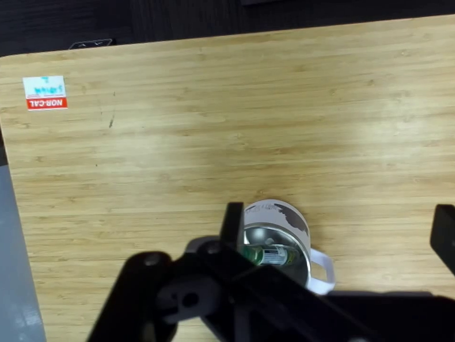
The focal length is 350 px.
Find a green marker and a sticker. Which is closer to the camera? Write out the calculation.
Green marker: pixel (266, 254), depth ≈ 32.2 cm
Sticker: pixel (44, 88), depth ≈ 39.6 cm
Depths: 32.2 < 39.6
Closer: green marker
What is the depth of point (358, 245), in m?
0.394
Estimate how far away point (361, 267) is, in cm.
39.9
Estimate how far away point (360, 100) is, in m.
0.363
